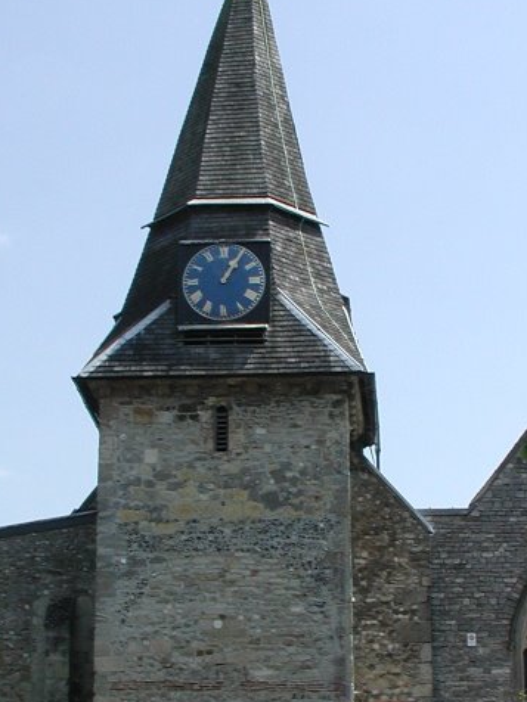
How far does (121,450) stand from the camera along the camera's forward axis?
28256mm

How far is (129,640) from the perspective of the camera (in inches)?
1063

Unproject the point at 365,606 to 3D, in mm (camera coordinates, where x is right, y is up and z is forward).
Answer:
(2018, -5064, 29759)

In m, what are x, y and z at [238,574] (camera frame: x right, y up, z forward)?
(-0.45, -4.06, 27.32)

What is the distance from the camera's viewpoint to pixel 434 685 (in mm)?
29757

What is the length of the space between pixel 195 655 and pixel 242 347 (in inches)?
232

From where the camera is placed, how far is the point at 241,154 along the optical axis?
31588 millimetres

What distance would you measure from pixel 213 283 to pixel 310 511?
16.0 ft

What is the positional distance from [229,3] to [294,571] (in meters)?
14.1

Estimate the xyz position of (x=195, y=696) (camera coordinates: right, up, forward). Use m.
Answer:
(-1.21, -6.16, 26.64)

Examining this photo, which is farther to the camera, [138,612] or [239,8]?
[239,8]

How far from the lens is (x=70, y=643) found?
29.3m

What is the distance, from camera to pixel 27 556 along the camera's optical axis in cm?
3044

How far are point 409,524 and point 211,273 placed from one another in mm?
6395

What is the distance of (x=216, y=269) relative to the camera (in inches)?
1158

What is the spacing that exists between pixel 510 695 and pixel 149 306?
1049 cm

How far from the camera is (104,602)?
89.3 ft

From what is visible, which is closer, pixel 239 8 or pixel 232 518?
pixel 232 518

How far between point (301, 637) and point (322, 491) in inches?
108

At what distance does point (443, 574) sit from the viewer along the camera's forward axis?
30544mm
